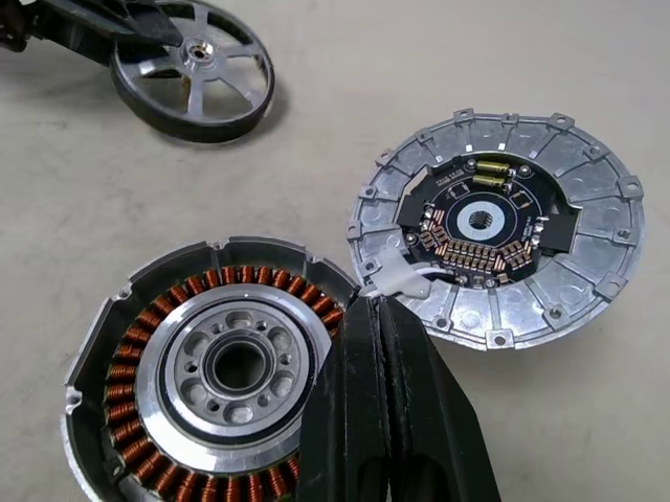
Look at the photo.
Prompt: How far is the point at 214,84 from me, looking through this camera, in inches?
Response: 7.0 inches

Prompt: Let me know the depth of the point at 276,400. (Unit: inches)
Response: 3.8 inches

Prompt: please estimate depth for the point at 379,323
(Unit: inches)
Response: 3.3 inches

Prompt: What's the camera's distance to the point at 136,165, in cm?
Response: 15.2 centimeters

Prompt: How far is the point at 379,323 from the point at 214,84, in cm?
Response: 14.2 centimeters

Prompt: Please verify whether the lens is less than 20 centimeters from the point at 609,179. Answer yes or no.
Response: Yes

